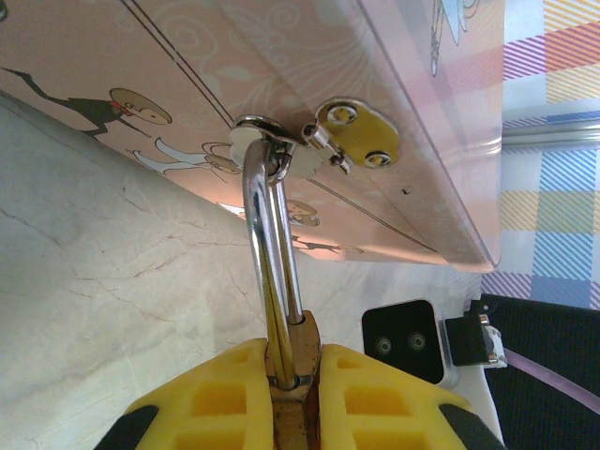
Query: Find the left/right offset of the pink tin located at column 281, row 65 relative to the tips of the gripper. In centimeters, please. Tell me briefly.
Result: 0.3 centimeters to the left.
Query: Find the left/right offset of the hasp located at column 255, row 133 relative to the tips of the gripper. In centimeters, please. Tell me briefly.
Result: 0.8 centimeters to the left.
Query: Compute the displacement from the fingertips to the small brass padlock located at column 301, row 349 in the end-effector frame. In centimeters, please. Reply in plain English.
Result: 0.1 centimeters to the right, 1.5 centimeters up and 0.9 centimeters back in the gripper frame.
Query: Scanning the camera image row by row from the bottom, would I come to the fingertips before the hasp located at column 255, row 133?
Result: Yes.
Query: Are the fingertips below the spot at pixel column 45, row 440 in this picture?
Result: No.
